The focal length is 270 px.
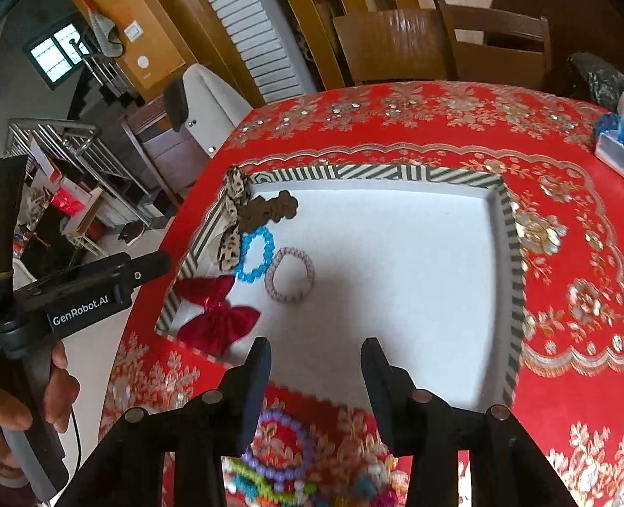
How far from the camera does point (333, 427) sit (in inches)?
6.99

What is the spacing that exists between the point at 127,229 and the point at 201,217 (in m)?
2.344

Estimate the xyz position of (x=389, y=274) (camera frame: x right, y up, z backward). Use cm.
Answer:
(7.0, -1.8, -23.4)

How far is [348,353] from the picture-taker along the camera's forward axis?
0.206 meters

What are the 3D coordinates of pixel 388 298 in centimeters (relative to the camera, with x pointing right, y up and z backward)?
(6.5, -3.8, -22.2)

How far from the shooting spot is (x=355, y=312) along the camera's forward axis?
225 mm

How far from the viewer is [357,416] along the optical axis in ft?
0.582

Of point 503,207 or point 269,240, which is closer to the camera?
point 503,207

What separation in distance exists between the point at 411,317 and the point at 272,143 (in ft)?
1.222

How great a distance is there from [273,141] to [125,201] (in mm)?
1990

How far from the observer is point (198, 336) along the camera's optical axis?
0.715ft

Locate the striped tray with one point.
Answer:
(507,247)

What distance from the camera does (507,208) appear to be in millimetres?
194

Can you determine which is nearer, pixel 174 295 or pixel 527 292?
pixel 527 292

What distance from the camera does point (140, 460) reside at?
1.63 inches

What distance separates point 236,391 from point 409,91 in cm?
54.0

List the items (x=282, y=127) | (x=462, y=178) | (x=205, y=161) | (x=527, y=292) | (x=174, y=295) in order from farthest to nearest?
1. (x=205, y=161)
2. (x=282, y=127)
3. (x=174, y=295)
4. (x=462, y=178)
5. (x=527, y=292)

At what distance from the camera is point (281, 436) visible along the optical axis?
18.5 centimetres
